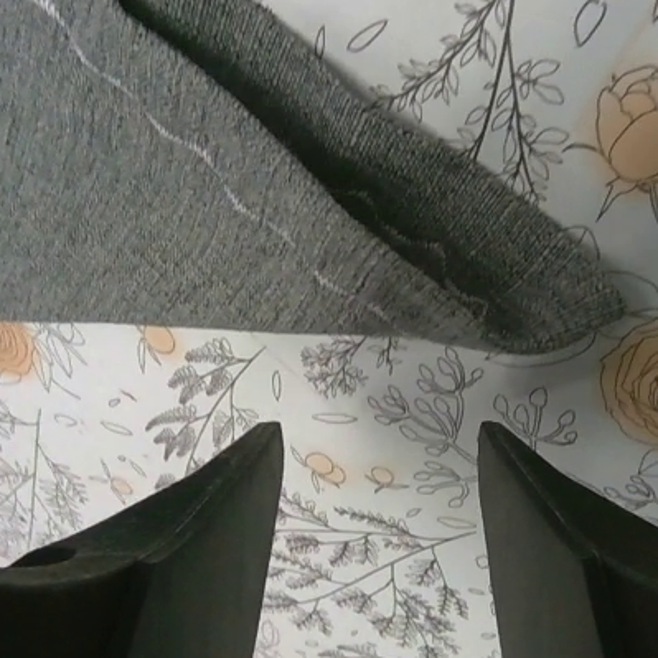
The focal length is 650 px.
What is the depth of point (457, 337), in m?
0.13
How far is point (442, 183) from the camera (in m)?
0.13
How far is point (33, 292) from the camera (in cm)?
18.4
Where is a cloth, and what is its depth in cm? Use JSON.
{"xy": [60, 169], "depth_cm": 16.2}
